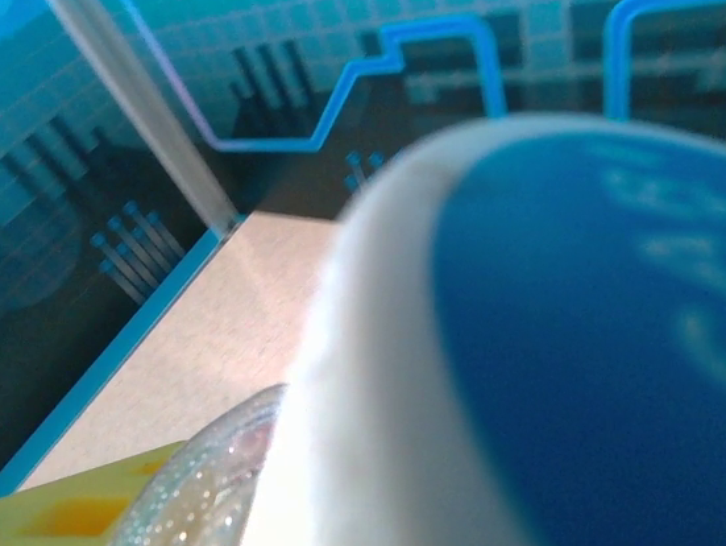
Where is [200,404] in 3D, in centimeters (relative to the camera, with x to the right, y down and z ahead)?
(-20.9, 16.9, 65.9)

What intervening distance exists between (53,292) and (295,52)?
1.600ft

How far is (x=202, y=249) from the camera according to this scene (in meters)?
0.917

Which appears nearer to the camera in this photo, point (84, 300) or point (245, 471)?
point (245, 471)

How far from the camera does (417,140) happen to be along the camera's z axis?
24.51 inches

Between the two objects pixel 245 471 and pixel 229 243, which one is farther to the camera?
pixel 229 243

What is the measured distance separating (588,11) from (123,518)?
19.62 inches

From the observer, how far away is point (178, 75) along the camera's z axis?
0.737 meters

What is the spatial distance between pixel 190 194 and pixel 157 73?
8.45 inches

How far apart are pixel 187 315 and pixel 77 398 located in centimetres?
20.0

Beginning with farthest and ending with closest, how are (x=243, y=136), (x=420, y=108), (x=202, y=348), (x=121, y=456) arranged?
1. (x=243, y=136)
2. (x=202, y=348)
3. (x=121, y=456)
4. (x=420, y=108)

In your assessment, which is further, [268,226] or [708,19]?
[268,226]

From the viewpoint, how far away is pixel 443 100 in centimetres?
56.5

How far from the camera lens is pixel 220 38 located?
647 millimetres

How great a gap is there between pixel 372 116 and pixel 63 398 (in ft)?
2.017

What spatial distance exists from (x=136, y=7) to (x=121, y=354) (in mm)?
499

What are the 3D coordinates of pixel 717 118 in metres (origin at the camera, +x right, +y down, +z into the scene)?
(0.308, -0.135, 0.449)

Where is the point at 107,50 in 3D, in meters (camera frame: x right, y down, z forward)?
(-0.369, -0.321, 0.729)

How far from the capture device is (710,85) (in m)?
0.432

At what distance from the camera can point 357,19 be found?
1.766 ft

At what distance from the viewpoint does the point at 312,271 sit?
763 millimetres

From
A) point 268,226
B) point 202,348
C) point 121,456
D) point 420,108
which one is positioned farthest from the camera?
point 268,226

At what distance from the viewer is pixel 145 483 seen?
71mm
